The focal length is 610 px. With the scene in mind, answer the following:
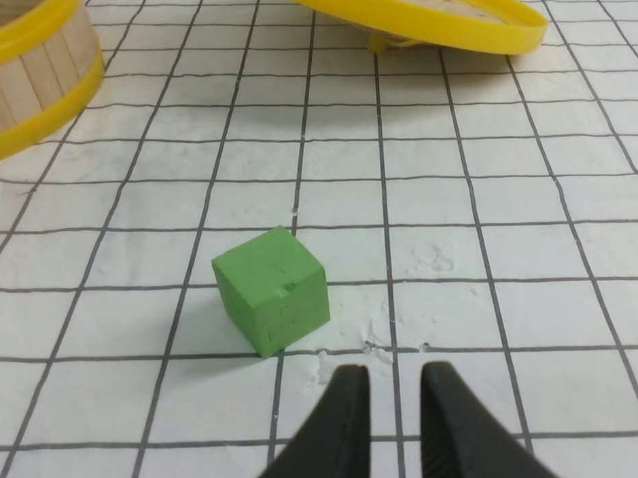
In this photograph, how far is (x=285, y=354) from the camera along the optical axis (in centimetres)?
24.2

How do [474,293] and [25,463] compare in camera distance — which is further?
[474,293]

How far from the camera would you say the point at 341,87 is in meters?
0.391

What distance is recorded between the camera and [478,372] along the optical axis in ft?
0.757

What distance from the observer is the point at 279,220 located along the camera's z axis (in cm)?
30.1

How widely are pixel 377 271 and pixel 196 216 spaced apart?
96mm

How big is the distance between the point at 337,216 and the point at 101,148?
145 mm

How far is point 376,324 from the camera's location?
0.821 ft

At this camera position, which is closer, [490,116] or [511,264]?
[511,264]

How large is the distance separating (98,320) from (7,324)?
0.037 m

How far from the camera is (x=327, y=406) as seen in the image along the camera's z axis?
9.4 centimetres

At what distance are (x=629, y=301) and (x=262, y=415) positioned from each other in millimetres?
158

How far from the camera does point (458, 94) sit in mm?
380

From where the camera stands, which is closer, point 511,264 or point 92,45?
point 511,264

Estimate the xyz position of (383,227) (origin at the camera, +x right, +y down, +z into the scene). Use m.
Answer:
(0.031, -0.005, 0.293)

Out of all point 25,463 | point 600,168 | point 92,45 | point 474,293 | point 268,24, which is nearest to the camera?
point 25,463

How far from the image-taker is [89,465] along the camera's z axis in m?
0.213

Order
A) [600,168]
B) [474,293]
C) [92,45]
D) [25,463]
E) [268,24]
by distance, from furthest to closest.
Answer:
[268,24]
[92,45]
[600,168]
[474,293]
[25,463]

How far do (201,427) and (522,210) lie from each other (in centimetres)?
18.0

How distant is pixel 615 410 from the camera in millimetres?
216

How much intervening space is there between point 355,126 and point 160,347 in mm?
176

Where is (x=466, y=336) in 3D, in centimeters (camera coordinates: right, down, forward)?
(5.9, 3.9, 24.3)

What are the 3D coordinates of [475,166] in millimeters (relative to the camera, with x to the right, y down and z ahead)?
(84, -39, 326)
